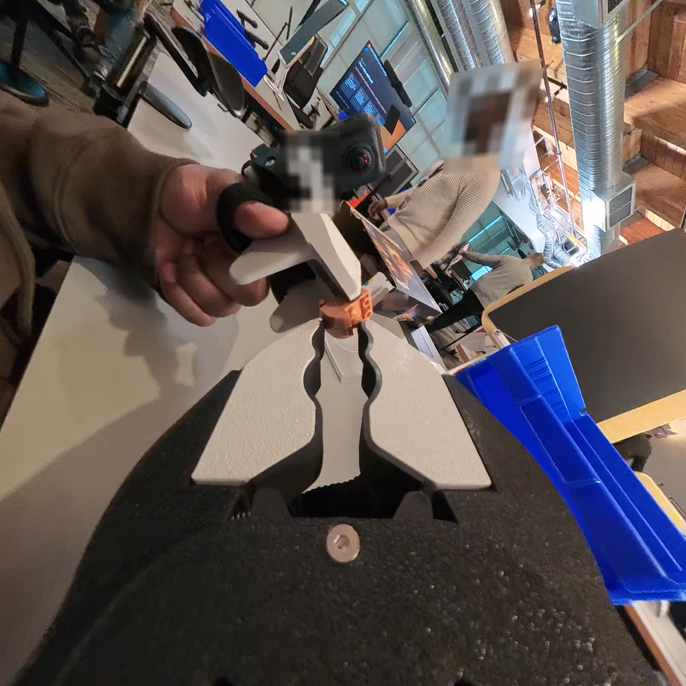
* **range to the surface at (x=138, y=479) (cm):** 6.3
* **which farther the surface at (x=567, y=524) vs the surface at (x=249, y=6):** surface at (x=249, y=6)
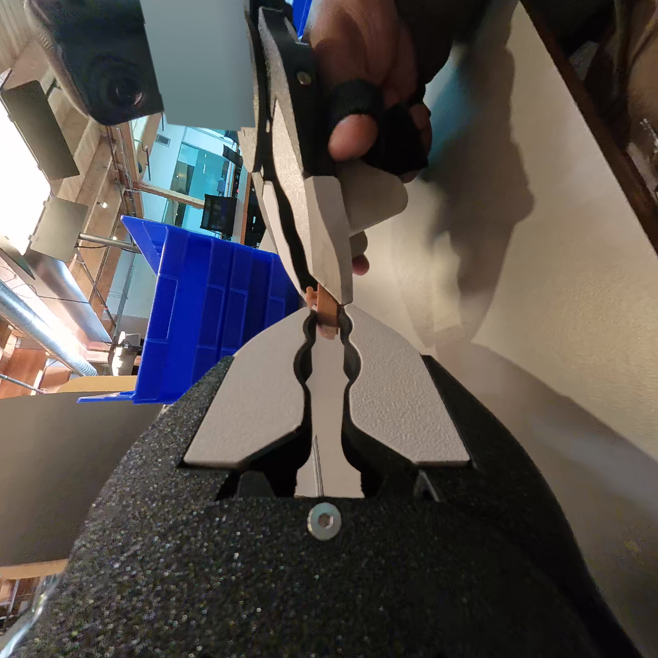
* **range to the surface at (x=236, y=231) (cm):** 250.1
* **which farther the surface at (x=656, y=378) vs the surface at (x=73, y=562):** surface at (x=656, y=378)
